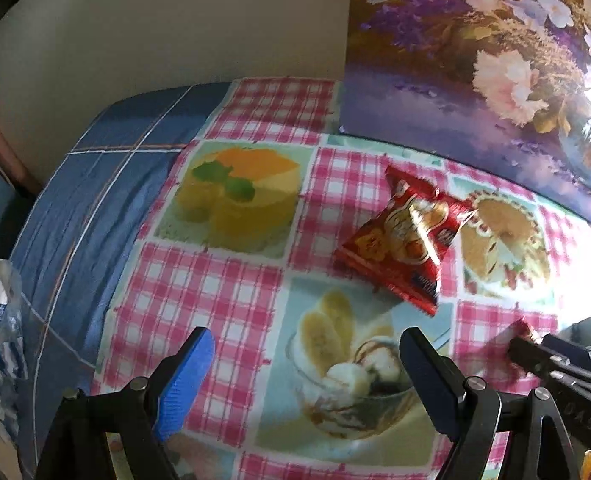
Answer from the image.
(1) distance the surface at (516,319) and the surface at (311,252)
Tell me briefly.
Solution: Somewhere around 17.2 cm.
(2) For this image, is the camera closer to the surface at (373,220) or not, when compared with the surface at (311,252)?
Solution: Yes.
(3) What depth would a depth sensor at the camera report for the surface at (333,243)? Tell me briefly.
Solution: Roughly 18.1 cm.
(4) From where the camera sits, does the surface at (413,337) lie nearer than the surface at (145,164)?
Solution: Yes.
